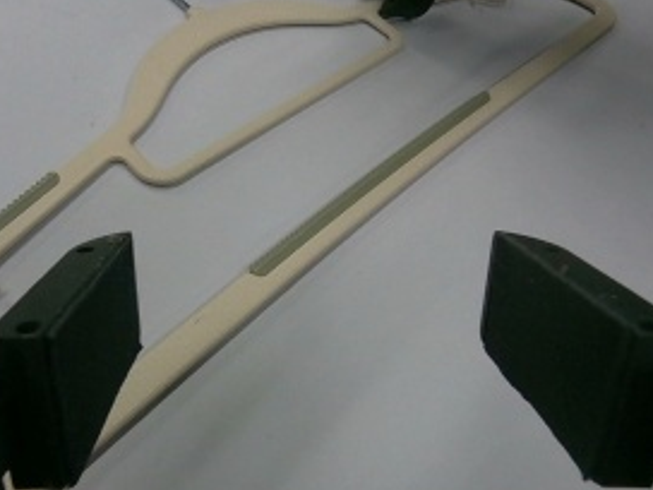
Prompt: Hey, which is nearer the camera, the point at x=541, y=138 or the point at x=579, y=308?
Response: the point at x=579, y=308

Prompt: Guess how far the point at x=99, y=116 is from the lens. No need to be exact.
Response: 20 cm

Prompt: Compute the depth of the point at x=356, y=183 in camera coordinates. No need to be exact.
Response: 21 cm

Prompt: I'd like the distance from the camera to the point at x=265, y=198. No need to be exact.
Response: 20 cm

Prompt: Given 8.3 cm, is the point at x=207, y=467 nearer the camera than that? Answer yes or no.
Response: no

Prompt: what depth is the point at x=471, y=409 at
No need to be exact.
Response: 17 cm

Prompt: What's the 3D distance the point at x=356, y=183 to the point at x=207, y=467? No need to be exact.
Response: 12 cm

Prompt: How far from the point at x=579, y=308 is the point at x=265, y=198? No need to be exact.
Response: 13 cm

